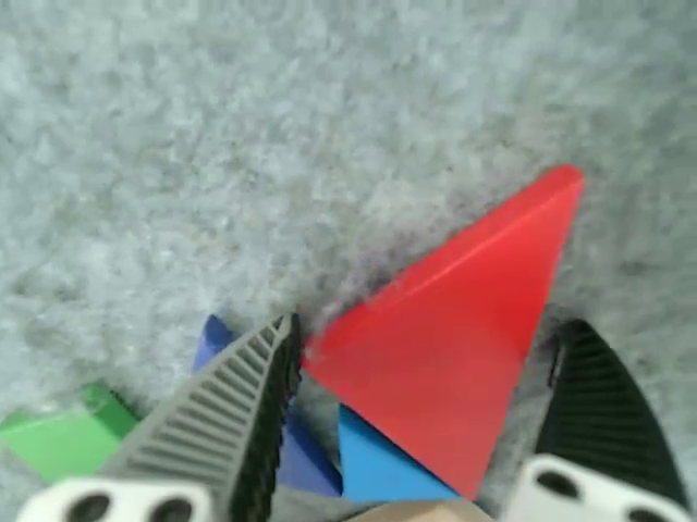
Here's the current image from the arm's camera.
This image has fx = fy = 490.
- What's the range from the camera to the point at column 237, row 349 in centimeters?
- 10.4 cm
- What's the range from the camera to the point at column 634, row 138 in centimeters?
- 9.0 cm
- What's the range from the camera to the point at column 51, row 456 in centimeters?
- 13.3 cm
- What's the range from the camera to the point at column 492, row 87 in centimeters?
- 8.6 cm
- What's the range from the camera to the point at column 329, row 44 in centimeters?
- 8.3 cm
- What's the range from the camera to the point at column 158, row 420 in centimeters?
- 8.7 cm
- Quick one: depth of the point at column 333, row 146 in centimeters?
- 9.3 cm
